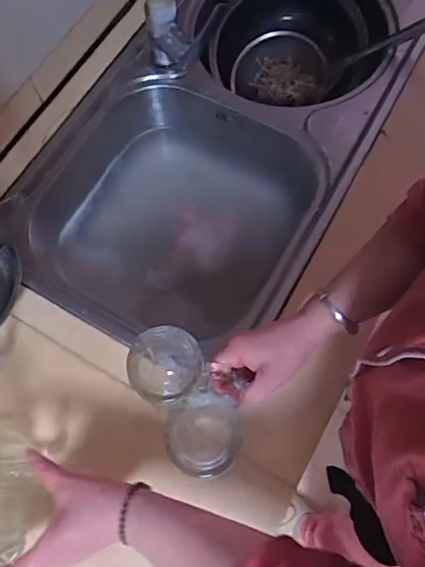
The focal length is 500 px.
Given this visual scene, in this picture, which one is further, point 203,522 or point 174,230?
point 174,230

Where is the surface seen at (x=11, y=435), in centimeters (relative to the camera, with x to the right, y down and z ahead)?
(-23.4, 17.6, 59.2)

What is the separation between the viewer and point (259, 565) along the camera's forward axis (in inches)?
14.71

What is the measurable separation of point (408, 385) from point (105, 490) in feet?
0.93

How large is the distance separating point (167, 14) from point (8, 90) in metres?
0.31

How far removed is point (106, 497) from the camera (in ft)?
1.49

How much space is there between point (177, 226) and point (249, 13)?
41.2 centimetres

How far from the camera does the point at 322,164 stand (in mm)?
737

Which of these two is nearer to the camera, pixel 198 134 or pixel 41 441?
pixel 41 441

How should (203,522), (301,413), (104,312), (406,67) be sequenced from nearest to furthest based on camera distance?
(203,522)
(301,413)
(104,312)
(406,67)

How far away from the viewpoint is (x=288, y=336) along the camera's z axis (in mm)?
500

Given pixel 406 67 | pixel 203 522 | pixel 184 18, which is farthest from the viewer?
pixel 184 18

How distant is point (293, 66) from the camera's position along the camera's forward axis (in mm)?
896

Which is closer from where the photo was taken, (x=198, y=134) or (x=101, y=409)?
(x=101, y=409)

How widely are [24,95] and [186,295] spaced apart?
372 mm

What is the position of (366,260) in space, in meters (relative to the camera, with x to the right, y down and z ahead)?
(0.142, -0.022, 0.468)

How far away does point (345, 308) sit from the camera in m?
0.49

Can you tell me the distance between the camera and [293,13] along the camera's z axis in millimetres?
878

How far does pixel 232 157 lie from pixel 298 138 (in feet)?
0.43

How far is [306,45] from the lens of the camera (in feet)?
2.90

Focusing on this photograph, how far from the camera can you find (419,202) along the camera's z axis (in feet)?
1.49

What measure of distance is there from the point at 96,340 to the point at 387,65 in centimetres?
61.0

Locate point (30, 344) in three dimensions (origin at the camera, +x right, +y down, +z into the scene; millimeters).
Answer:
(-228, 76, 630)
